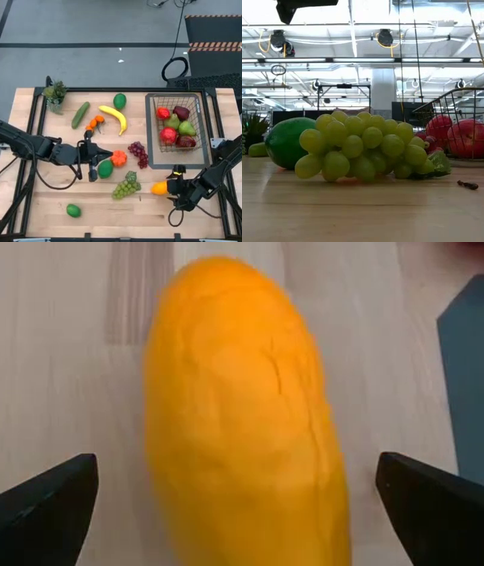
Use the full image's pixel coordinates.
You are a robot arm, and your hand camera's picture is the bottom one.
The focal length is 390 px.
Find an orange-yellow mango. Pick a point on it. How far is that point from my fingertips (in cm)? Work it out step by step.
Where the fingertips would meet: pixel (236, 467), depth ≈ 10.9 cm
Orange-yellow mango: pixel (248, 441), depth ≈ 8.6 cm
Forward = object depth − fingertip depth = 8.6 − 10.9 = -2.3 cm
Right of the fingertips ≈ 0.0 cm
Down from the fingertips ≈ -1.0 cm
Straight-line distance = √(forward² + right² + down²) = √((-2.3)² + 0.0² + (-1.0)²) = 2.5 cm
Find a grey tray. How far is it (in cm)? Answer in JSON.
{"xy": [468, 363], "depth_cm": 15.4}
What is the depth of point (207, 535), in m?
0.088
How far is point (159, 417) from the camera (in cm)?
9.6
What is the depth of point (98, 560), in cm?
13.3
